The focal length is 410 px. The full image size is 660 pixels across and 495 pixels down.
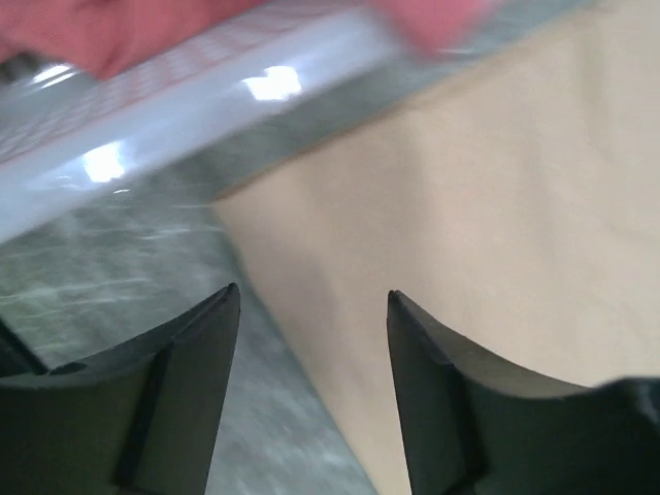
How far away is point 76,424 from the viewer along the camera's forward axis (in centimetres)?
5.7

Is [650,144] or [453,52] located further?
[650,144]

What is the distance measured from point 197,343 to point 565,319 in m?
0.282

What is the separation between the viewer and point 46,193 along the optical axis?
8.6 centimetres

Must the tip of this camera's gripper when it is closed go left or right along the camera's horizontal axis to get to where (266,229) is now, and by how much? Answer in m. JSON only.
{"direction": "left", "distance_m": 0.026}

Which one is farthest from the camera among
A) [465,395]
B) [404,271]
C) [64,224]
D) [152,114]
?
[404,271]

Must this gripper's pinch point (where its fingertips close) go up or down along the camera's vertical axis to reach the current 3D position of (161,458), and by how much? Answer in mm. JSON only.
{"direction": "down", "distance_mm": 26}

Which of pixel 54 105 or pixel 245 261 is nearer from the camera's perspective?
pixel 54 105

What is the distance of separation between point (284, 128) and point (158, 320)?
0.386 feet

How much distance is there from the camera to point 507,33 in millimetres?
214

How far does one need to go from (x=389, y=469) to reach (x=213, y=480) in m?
0.123

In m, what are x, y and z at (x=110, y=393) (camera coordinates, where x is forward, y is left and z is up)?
(0.065, 0.035, -0.023)

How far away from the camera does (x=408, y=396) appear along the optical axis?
114mm

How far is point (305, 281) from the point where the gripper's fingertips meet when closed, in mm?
76

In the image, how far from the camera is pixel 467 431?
6.6 centimetres

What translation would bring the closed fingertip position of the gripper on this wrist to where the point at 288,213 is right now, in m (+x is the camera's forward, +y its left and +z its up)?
(0.061, 0.015, 0.036)

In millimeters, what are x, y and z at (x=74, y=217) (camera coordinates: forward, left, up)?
(184, 117, 15)

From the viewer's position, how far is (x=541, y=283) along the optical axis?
0.276 m

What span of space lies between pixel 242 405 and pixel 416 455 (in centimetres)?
15.8

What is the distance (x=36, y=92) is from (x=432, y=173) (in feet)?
0.621

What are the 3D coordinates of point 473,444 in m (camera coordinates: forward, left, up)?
(0.063, -0.023, -0.031)

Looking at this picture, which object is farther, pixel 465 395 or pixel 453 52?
pixel 453 52

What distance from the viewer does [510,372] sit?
7.8cm

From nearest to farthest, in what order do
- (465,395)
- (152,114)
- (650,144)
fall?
1. (465,395)
2. (152,114)
3. (650,144)

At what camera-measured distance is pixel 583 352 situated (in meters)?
0.311

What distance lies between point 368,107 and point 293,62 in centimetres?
12.1

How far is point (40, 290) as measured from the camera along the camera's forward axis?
0.189 metres
